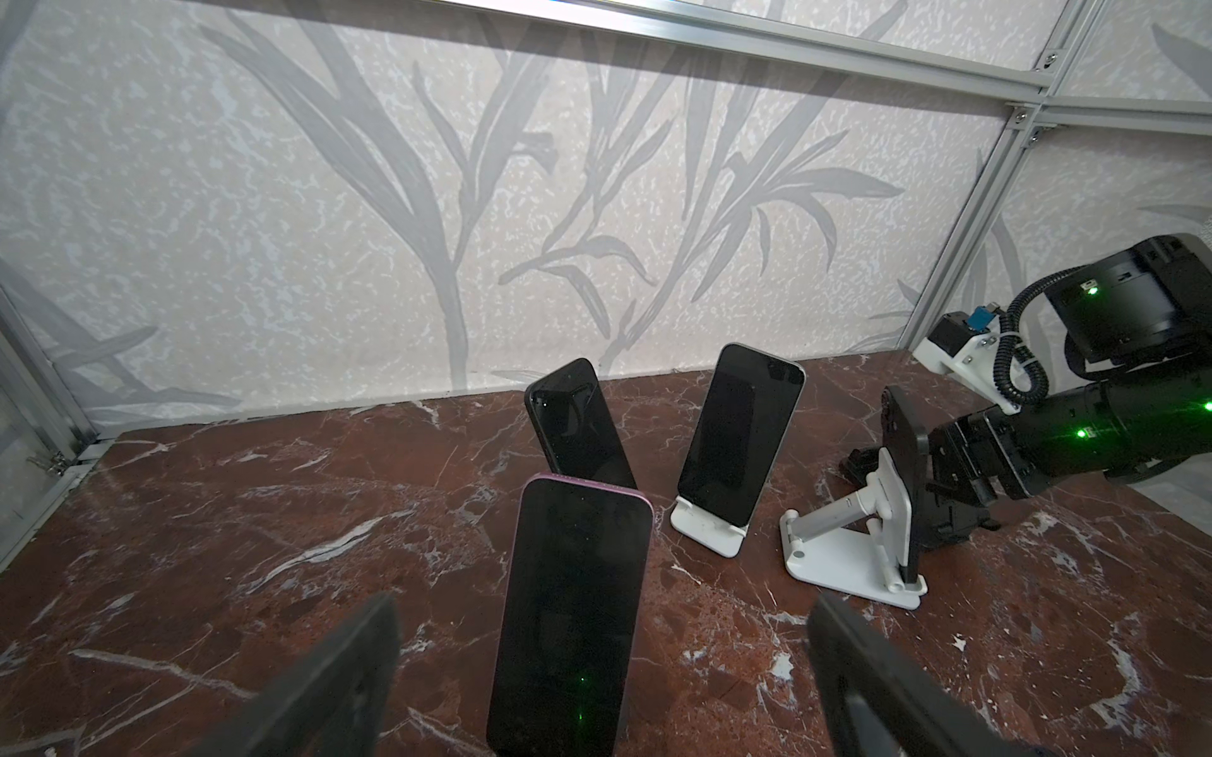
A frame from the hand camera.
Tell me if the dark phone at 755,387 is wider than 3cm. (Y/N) Y
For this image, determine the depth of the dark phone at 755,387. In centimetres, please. 35.9cm
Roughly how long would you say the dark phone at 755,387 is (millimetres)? 143mm
